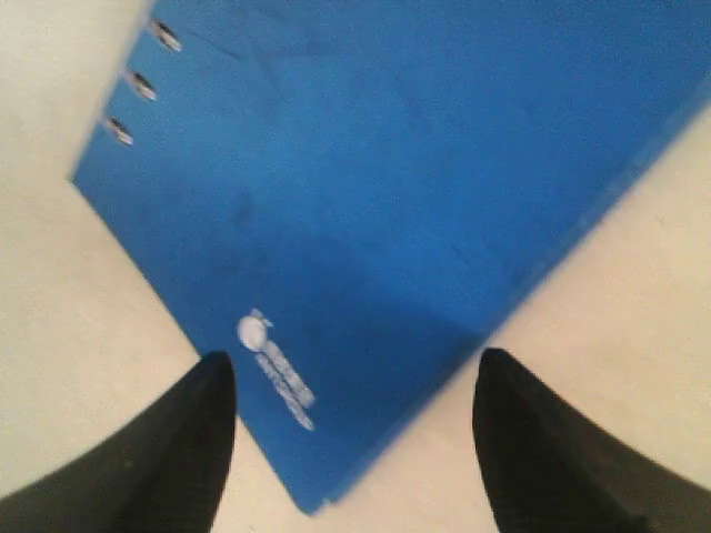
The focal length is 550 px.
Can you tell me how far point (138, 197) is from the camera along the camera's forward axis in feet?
0.636

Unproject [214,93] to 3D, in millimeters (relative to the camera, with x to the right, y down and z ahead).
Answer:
(-44, -47, 174)

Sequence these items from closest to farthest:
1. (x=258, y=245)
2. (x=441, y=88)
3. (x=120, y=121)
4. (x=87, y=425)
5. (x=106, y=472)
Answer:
(x=106, y=472) < (x=441, y=88) < (x=258, y=245) < (x=120, y=121) < (x=87, y=425)

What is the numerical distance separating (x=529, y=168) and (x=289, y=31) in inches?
3.18

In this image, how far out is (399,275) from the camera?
0.463 ft

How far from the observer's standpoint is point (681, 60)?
10.8cm

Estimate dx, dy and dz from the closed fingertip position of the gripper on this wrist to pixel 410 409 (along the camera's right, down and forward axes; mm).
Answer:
(15, 10, 20)

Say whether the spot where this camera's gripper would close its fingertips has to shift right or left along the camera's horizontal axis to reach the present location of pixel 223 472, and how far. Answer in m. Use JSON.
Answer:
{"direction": "left", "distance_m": 0.027}

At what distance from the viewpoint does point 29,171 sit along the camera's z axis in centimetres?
27.7

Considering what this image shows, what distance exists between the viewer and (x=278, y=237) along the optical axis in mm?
162

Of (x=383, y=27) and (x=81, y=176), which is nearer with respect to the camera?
(x=383, y=27)

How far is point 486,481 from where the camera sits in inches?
4.39

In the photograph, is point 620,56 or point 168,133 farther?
point 168,133

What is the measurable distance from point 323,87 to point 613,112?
0.075 metres

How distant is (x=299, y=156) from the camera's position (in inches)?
6.21

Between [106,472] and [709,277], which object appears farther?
[709,277]

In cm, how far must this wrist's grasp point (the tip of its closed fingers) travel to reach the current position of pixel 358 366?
2.7

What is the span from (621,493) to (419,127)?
93 millimetres

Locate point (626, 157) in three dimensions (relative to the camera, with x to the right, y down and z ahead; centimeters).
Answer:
(5.6, -1.8, 11.4)

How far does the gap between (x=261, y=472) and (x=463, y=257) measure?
0.103m

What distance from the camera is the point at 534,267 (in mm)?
124

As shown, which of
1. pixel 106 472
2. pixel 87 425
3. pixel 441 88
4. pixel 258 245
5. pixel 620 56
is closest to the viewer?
pixel 106 472

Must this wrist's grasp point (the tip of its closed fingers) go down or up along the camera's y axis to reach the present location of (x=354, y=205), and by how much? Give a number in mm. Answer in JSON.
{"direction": "up", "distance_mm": 42}

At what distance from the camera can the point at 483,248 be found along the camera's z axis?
0.129 metres

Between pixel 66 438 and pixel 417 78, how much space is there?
221mm

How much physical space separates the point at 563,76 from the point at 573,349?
2.44 inches

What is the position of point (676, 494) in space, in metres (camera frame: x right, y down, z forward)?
(0.040, 0.031, 0.069)
